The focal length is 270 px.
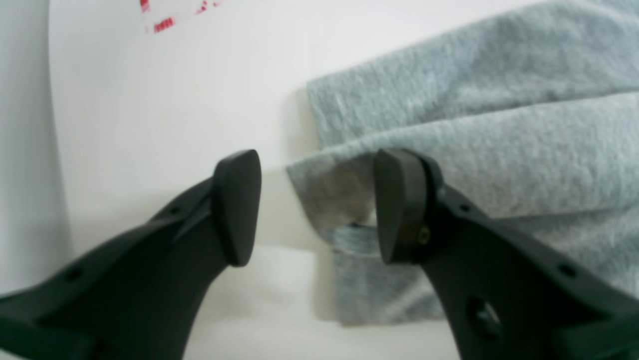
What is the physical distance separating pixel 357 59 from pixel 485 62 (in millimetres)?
78

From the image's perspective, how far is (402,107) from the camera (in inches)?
6.73

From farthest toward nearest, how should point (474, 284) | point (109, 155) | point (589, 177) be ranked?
1. point (109, 155)
2. point (589, 177)
3. point (474, 284)

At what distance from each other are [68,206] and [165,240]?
0.34 m

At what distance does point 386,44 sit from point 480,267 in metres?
0.16

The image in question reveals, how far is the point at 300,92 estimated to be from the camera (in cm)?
20.1

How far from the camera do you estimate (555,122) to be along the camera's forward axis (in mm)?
135

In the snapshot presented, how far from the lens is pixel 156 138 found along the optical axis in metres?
0.25

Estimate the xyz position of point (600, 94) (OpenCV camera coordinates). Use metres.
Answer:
(0.151, -0.048, 0.145)

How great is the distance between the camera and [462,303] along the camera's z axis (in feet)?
0.25

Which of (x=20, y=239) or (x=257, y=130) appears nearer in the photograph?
(x=257, y=130)

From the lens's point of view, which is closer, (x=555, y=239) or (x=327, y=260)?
(x=555, y=239)

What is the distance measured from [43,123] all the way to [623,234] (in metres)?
0.53

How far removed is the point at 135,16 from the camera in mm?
257

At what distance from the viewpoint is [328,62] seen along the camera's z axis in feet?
0.63

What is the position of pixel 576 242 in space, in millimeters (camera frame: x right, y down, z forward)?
(126, 30, 134)

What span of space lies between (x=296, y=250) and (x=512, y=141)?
5.96 inches

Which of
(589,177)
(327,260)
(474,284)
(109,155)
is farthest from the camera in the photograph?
(109,155)

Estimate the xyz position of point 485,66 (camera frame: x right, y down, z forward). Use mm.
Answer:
(96, -70, 161)

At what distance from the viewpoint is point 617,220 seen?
0.459 ft

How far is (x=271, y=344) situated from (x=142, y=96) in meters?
0.25

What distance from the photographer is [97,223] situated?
281 millimetres

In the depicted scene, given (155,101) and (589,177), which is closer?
(589,177)
